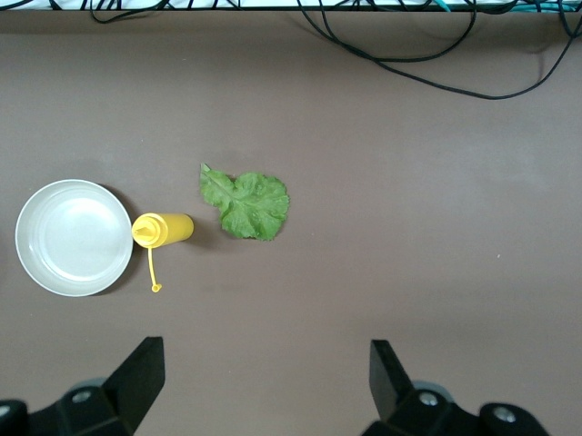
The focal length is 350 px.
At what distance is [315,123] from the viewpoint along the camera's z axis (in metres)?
0.605

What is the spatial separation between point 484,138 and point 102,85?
2.190 feet

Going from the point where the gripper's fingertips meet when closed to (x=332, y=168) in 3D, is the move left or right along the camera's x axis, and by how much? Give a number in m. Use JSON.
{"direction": "right", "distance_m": 0.078}

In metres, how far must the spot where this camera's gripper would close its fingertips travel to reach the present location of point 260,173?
0.467

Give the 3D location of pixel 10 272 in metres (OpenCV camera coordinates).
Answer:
(-0.497, 0.094, 0.612)

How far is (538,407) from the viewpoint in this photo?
0.614 metres

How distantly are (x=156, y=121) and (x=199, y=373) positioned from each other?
448mm

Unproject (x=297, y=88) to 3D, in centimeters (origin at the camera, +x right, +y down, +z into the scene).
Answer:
(0.8, -22.5, 60.4)

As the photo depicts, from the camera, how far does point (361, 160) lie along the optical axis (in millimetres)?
607

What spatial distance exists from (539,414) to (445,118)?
1.792 feet

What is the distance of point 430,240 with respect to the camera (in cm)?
60.9

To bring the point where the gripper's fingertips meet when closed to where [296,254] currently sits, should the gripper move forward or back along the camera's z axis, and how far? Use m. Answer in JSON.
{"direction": "forward", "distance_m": 0.447}

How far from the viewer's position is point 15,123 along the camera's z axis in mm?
606

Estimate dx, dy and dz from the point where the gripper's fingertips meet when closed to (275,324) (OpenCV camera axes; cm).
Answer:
(-1.9, 12.4, 44.9)

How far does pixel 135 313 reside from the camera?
61.3 centimetres

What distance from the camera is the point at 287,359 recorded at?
2.016 feet

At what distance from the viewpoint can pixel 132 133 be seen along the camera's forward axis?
60.6 centimetres

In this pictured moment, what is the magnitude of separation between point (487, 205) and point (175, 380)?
2.057 ft

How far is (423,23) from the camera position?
0.601 m

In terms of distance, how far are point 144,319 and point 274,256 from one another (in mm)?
254

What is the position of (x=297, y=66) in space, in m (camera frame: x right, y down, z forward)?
(0.008, -0.263, 0.603)

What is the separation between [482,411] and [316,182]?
523 millimetres
